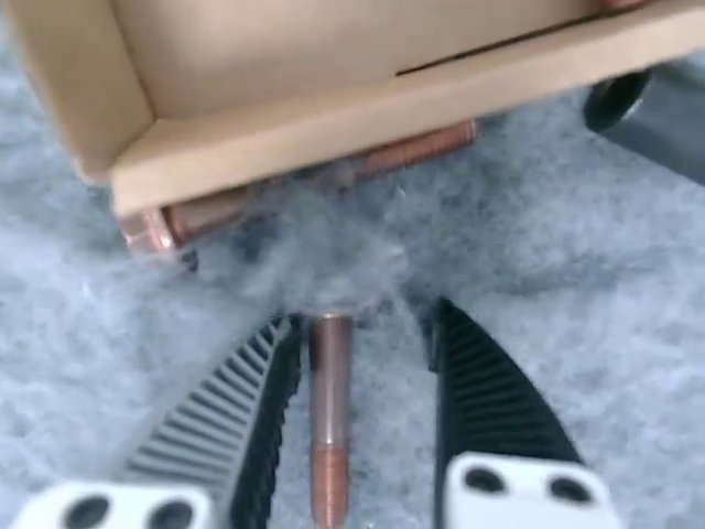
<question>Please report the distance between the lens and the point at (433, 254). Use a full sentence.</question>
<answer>Looking through the camera, the point at (433, 254) is about 11.9cm away.</answer>
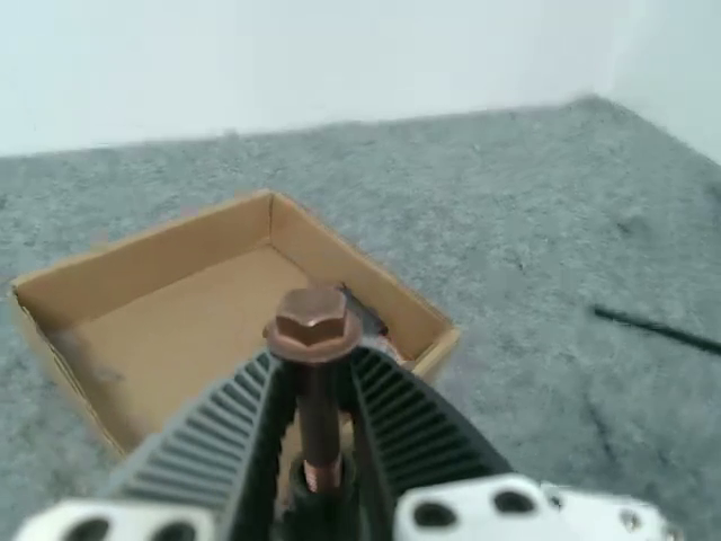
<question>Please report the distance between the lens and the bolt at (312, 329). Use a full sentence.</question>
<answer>Looking through the camera, the bolt at (312, 329) is about 10.1cm away.</answer>
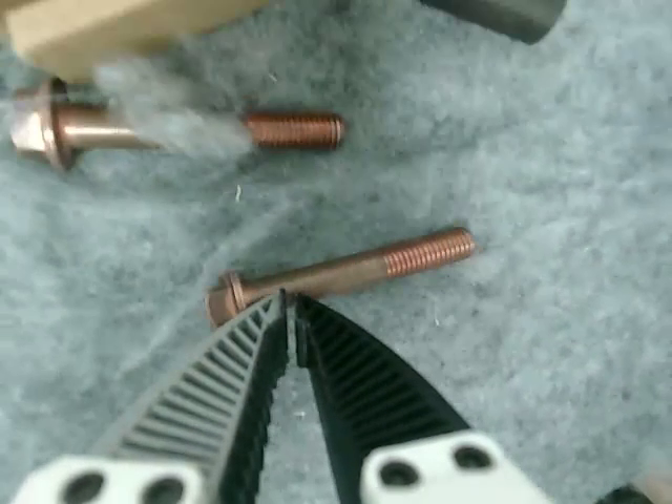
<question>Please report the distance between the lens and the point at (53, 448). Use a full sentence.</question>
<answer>Looking through the camera, the point at (53, 448) is about 12.7cm away.</answer>
